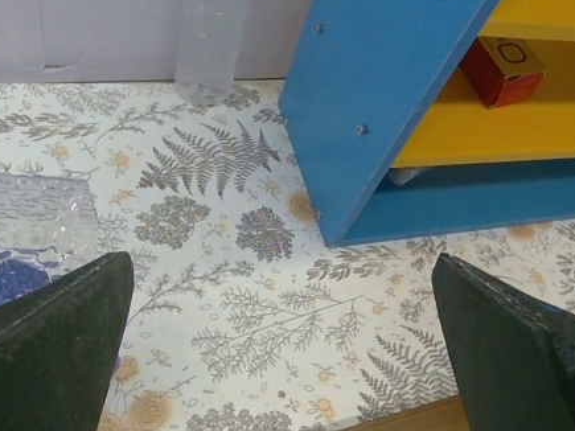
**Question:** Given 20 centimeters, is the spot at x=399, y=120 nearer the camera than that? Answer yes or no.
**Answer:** no

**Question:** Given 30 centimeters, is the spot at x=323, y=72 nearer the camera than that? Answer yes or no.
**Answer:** no

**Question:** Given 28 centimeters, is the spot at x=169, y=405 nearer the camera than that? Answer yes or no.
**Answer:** no

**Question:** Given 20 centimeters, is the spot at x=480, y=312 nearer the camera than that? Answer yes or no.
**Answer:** yes

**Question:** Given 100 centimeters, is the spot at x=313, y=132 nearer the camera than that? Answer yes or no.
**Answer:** yes

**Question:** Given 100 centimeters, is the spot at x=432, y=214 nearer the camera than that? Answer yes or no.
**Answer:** yes

